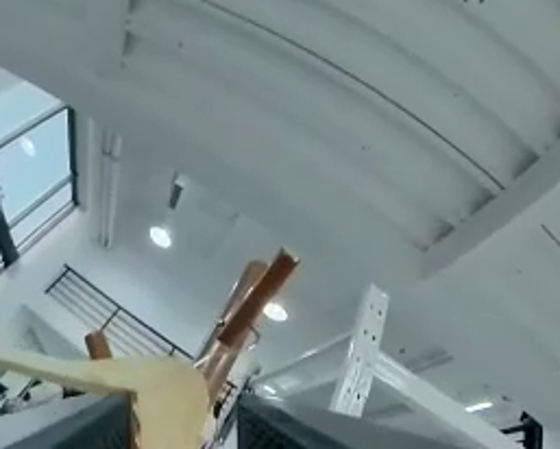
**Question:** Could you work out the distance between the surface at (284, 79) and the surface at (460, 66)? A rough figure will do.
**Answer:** ~0.7 m

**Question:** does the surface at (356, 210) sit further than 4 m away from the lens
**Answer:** No

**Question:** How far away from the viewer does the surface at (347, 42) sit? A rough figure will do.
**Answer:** 1.2 m, roughly.

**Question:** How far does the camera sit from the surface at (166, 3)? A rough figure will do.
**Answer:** It's roughly 1.2 m from the lens.

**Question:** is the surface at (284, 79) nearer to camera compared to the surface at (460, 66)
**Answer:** No

